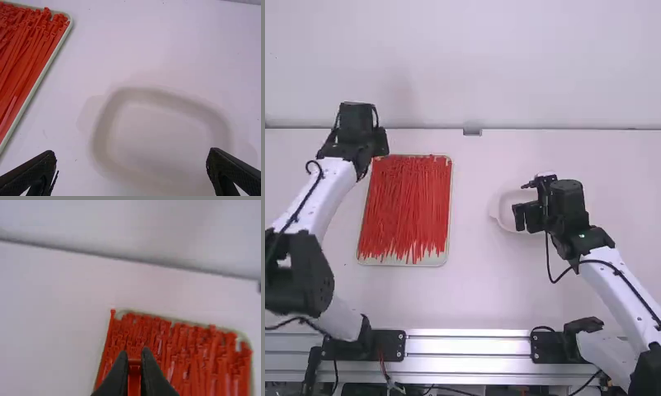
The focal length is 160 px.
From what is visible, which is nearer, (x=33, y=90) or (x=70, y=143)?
(x=70, y=143)

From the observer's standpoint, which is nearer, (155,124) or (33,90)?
(155,124)

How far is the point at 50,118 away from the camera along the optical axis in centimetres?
27.6

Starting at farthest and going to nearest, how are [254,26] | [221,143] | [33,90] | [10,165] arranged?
[254,26] > [33,90] > [10,165] > [221,143]

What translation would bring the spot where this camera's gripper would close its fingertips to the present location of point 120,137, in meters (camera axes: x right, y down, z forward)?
(-0.017, 0.025, 0.157)

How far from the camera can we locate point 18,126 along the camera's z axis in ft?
0.900

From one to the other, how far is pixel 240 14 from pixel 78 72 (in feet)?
1.168

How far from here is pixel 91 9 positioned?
36.8 centimetres

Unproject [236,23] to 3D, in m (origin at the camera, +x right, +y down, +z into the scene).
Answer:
(0.216, -0.157, 0.325)

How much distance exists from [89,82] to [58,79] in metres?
0.061

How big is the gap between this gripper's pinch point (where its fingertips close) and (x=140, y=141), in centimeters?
15.7

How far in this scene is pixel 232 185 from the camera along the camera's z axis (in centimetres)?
8.0

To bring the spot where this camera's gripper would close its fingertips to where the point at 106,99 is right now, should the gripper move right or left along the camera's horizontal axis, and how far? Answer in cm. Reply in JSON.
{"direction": "left", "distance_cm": 3.7}

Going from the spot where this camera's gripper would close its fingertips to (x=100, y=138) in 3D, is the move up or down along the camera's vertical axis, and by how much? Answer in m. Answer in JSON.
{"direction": "down", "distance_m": 0.022}

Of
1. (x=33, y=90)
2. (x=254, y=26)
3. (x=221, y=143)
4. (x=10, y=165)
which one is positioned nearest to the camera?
(x=221, y=143)

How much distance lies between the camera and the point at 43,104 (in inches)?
11.31

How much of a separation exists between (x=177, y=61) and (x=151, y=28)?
95mm

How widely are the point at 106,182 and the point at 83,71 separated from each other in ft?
0.648

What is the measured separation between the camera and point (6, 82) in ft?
0.976

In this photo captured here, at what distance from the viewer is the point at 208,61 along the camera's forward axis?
0.970ft

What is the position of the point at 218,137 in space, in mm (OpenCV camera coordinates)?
(126, 54, 228)

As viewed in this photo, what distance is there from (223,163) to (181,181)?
0.169m

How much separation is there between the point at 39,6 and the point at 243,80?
47.0 cm

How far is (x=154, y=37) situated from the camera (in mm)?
326

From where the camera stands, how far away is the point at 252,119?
252 millimetres

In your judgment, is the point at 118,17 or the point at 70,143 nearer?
the point at 70,143

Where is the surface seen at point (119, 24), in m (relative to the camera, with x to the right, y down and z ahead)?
(-0.026, -0.164, 0.346)
